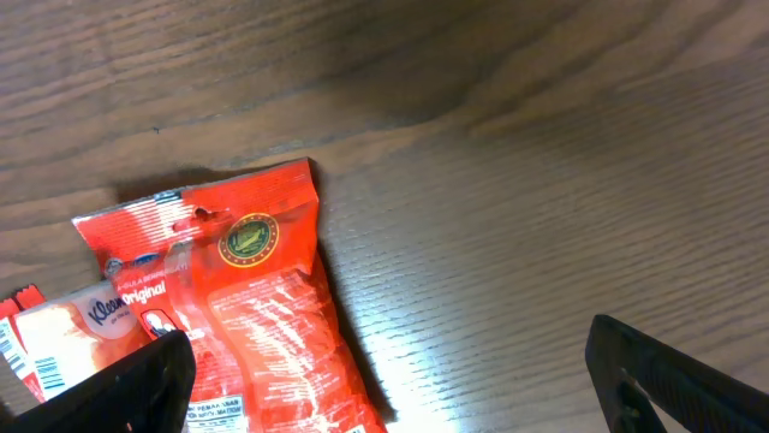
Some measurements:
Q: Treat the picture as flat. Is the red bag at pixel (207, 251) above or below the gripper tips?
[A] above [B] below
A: A
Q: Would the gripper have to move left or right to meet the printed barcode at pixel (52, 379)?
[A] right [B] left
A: B
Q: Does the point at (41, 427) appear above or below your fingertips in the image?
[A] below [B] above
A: A
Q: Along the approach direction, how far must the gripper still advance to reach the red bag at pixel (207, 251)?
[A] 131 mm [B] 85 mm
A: B
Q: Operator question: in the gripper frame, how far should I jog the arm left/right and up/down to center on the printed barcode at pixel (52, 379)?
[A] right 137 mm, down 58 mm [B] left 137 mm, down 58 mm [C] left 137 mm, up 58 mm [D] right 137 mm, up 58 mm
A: B
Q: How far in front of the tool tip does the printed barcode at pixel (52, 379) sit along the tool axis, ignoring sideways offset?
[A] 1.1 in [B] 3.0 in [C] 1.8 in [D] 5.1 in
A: C
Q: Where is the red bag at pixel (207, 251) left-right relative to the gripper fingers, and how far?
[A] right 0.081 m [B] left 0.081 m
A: B
